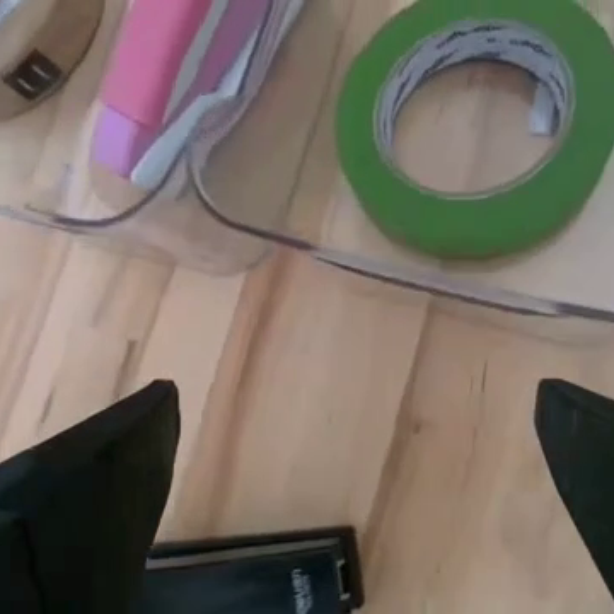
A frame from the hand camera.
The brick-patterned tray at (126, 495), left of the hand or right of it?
I can't see the brick-patterned tray here.
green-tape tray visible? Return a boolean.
true
